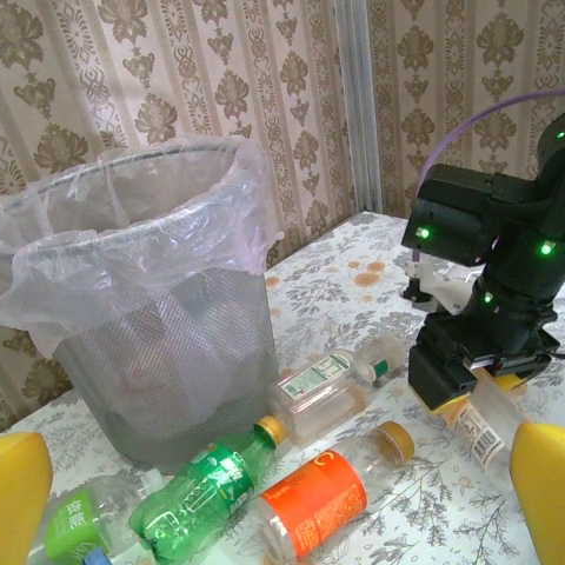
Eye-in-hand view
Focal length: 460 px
If the robot turns its camera a little to the left, does the green bottle located at (181, 518) move toward the middle of the view?
Yes

If this photo were rotated a full 360 degrees, would the green bottle located at (181, 518) end up to the right or left of the orange NFC bottle located at (314, 500)?
Left

